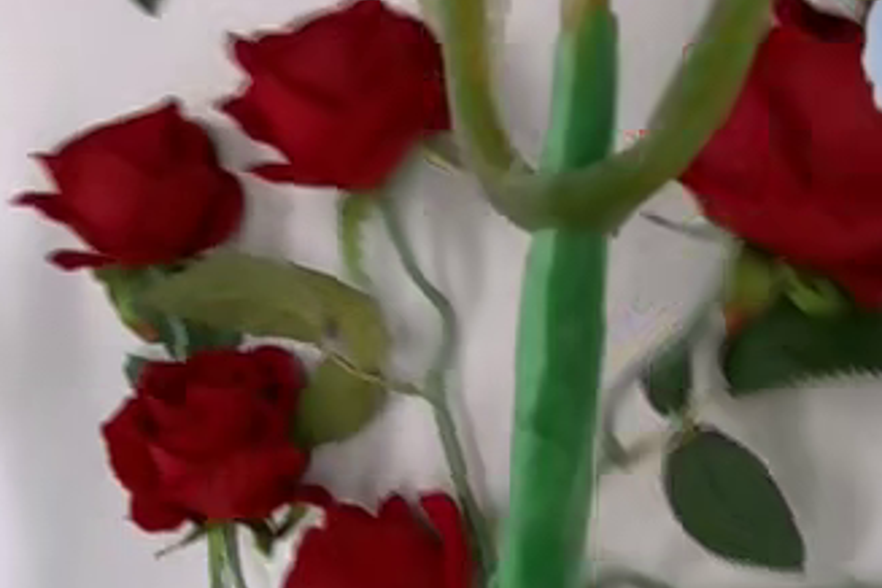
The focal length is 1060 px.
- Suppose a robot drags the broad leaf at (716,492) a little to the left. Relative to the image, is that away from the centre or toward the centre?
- Toward the centre.
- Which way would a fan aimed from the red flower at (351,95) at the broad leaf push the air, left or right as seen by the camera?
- Right.
